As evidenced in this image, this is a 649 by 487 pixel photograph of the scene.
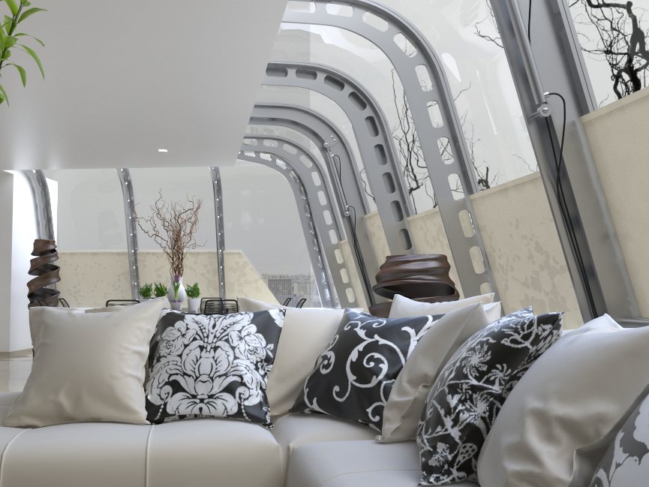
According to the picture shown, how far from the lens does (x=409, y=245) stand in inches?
269

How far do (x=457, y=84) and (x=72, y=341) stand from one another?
3523mm

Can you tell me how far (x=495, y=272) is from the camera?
202 inches

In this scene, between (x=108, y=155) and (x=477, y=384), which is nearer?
(x=477, y=384)

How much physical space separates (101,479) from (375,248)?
609 cm

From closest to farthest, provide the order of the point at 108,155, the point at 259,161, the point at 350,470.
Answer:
the point at 350,470
the point at 108,155
the point at 259,161

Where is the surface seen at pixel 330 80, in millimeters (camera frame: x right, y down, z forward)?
(59, -1649, 6786)

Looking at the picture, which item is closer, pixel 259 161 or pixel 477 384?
pixel 477 384

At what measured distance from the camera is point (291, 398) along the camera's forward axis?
2776 mm

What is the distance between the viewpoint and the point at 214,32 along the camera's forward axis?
4931 millimetres

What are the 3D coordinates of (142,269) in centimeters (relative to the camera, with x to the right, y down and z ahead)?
(-321, 46, 1166)

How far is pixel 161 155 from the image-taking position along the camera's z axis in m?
9.26

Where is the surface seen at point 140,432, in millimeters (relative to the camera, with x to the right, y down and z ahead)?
(-657, 675, 2345)

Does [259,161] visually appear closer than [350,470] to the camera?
No

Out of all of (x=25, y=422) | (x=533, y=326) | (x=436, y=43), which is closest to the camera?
(x=533, y=326)

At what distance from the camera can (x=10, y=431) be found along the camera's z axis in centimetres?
236

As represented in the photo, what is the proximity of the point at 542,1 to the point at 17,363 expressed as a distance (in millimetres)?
8312

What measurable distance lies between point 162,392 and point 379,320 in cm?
90

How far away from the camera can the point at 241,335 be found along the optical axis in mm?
2695

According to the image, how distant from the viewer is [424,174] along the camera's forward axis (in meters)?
6.13

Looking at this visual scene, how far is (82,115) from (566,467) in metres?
6.89

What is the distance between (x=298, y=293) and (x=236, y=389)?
9.15 meters

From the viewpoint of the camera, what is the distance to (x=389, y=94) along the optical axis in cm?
633
